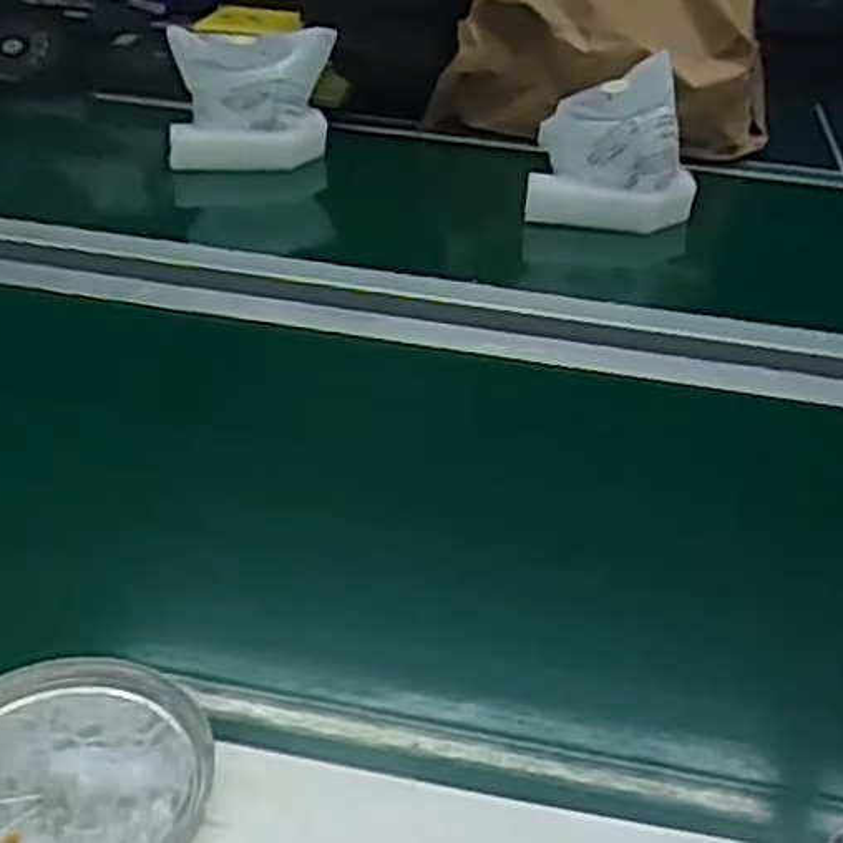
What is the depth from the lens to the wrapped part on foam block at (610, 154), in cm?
105.1
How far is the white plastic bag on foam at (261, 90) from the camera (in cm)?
114.1
